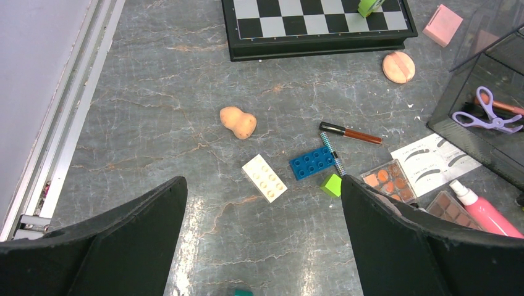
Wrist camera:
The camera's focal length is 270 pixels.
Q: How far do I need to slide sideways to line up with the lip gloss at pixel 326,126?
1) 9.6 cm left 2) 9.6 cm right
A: 2
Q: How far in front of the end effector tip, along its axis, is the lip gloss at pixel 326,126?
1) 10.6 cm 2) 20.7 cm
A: 2
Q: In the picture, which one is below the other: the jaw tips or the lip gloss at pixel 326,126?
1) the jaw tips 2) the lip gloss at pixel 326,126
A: 1
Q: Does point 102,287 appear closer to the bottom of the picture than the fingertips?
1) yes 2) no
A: 1
